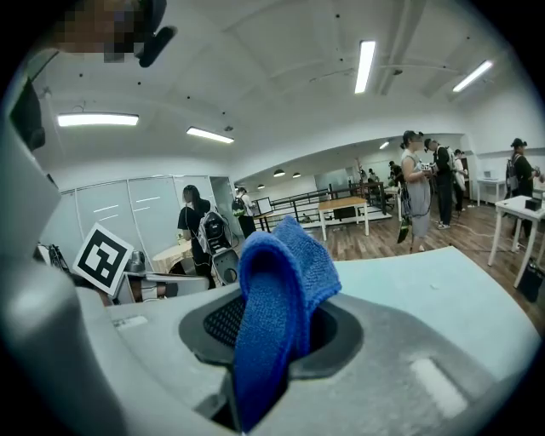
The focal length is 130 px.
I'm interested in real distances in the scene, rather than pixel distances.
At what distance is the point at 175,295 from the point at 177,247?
108.38 inches

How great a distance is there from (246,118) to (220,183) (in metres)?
2.250

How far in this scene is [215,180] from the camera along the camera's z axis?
4.011 metres

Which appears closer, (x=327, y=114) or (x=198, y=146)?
(x=327, y=114)

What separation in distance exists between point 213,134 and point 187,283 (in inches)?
117.65

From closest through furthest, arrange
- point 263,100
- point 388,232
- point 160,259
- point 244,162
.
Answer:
point 160,259
point 388,232
point 263,100
point 244,162

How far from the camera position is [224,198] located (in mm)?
4250

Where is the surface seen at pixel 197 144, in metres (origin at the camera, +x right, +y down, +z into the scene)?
(-2.267, -2.236, 3.136)

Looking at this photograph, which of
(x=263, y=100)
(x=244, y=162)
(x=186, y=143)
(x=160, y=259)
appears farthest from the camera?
(x=244, y=162)

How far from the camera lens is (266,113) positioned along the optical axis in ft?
9.701

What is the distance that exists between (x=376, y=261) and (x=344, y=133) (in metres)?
3.568

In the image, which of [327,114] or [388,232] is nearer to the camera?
[388,232]

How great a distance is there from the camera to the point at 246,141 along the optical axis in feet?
12.587

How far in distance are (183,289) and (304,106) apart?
14.113 ft

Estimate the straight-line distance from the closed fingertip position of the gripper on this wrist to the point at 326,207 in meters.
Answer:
2.742

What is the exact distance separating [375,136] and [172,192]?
518.5 centimetres

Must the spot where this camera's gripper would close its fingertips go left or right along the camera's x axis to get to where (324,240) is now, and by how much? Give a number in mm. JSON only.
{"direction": "right", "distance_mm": 1109}

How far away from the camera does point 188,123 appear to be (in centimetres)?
233.2

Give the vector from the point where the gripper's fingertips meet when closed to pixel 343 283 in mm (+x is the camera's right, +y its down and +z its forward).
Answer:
(303, 219, 367)

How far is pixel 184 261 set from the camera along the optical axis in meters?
2.333

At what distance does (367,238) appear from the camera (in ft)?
7.199

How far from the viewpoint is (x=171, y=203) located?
249.3 centimetres

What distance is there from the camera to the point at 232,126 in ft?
10.324

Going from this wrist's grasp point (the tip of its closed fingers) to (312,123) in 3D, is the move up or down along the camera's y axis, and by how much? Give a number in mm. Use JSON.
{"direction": "up", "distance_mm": 2726}

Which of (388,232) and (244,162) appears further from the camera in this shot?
(244,162)

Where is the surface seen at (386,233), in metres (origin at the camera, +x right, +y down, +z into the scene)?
(2.258, 0.277, 2.094)

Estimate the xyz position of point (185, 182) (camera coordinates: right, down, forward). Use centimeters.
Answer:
(-226.4, -95.4, 282.9)
